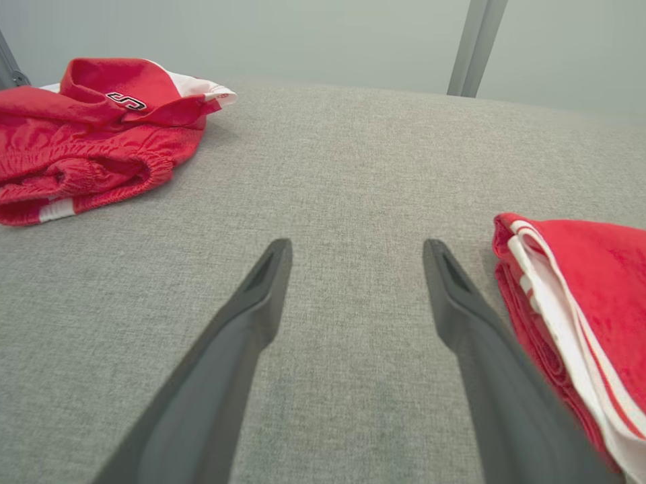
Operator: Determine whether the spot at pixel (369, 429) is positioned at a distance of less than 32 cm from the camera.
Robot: yes
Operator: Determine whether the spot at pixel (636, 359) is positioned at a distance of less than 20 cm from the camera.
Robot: yes
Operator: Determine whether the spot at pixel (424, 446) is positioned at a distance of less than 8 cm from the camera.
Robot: no
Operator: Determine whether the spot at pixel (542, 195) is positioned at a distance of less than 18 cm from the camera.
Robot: no
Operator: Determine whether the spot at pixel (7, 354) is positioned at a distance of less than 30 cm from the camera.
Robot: yes
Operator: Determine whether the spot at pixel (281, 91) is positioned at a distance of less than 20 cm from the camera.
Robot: no
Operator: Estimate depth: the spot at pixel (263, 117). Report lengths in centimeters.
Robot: 29.9 cm
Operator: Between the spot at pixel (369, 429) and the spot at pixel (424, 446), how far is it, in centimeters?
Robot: 2.3 cm
